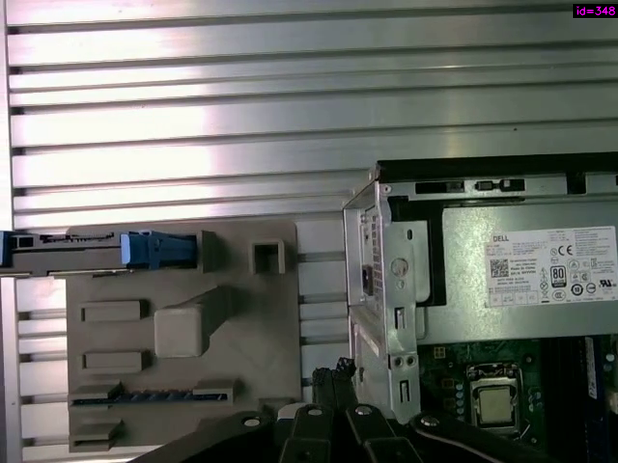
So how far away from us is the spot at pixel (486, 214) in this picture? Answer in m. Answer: 0.214 m
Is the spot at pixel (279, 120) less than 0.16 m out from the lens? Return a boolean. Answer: false
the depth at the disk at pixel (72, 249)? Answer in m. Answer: 0.213 m
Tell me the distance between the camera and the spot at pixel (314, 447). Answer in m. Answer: 0.093 m
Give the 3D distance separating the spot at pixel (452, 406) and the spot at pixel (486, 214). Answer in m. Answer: 0.216 m
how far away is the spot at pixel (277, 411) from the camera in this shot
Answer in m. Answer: 0.356 m
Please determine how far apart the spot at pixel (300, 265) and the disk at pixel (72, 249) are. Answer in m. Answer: 0.202 m
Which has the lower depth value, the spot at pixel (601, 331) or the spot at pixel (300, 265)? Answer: the spot at pixel (601, 331)
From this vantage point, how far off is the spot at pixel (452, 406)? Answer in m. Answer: 0.347 m
